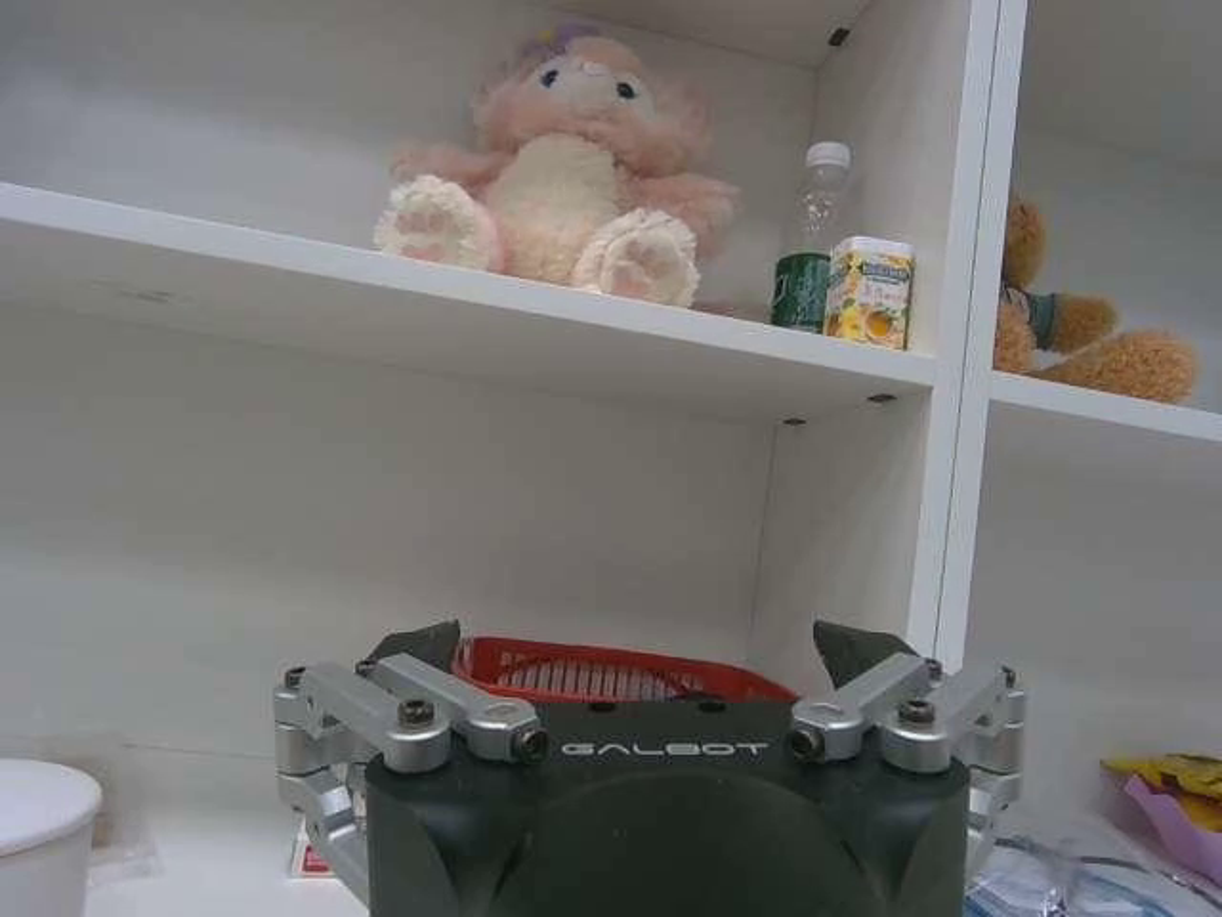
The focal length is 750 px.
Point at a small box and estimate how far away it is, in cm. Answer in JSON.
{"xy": [871, 268], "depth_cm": 46.3}
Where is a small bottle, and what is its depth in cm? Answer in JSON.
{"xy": [799, 295], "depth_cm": 52.1}
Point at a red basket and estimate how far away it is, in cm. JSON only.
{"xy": [527, 669], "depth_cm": 60.0}
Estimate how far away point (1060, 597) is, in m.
0.70
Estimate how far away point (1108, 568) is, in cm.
71.2
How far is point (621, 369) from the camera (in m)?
0.50
